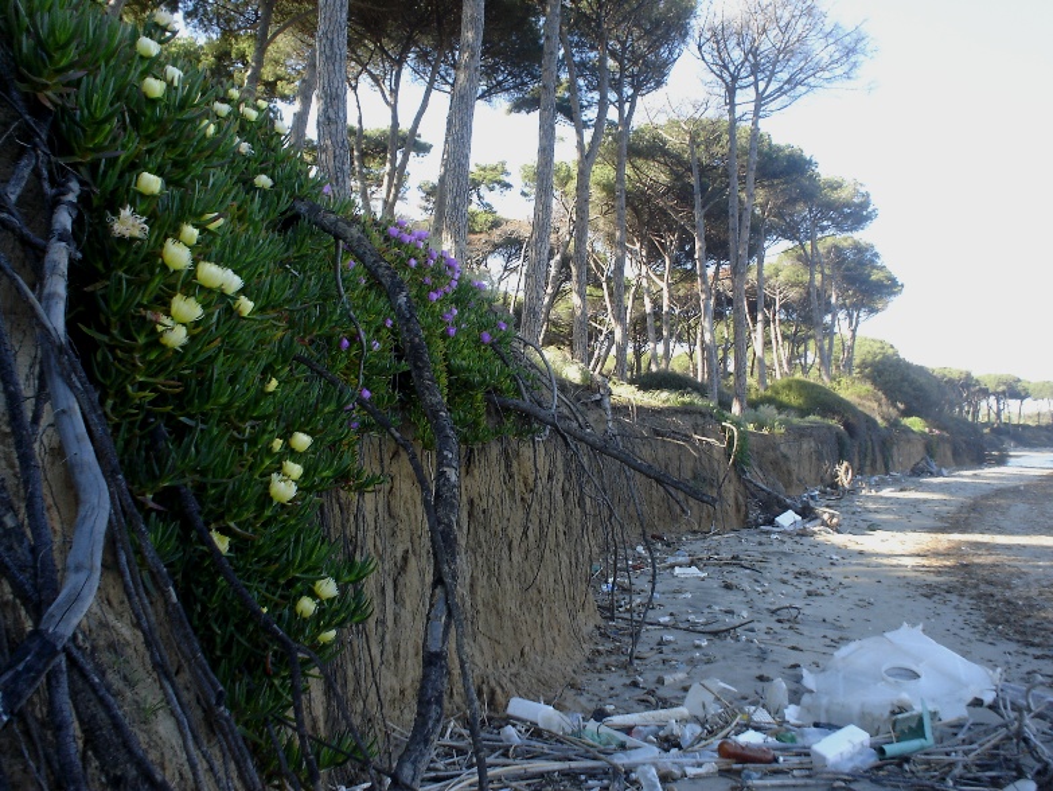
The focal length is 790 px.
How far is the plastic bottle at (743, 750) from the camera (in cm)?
397.7
